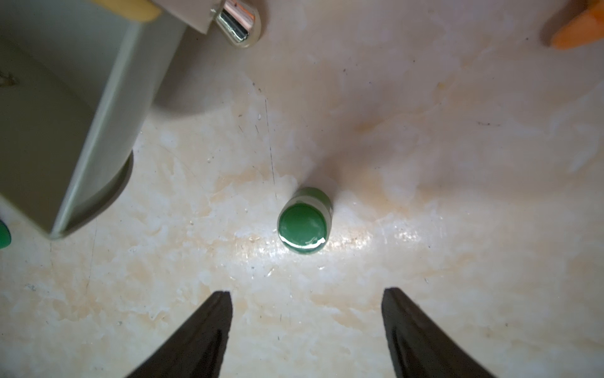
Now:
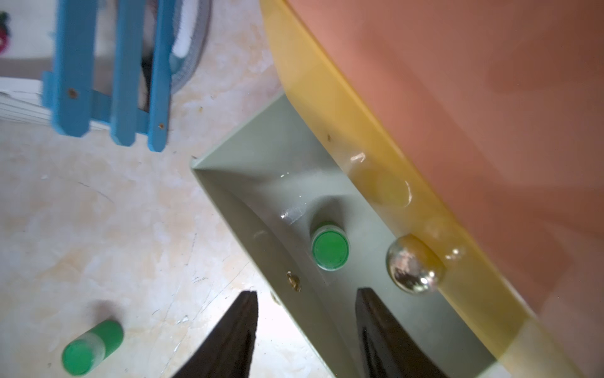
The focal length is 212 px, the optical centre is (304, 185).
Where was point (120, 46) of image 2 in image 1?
out of view
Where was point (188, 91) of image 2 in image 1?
out of view
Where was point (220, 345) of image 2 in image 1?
on the gripper
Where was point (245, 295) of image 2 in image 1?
on the gripper
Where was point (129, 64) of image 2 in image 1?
out of view
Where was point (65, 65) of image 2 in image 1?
out of view
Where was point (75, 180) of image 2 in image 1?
out of view
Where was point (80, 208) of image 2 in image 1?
out of view
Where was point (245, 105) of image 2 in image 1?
out of view
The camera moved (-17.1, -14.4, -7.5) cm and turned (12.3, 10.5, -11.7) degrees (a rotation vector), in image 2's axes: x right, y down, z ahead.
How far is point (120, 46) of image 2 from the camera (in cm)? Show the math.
In image 1: out of view, so can't triangulate
Estimated depth ≈ 17.3 cm
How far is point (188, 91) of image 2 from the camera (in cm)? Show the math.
In image 1: out of view, so can't triangulate
Estimated depth ≈ 23.8 cm
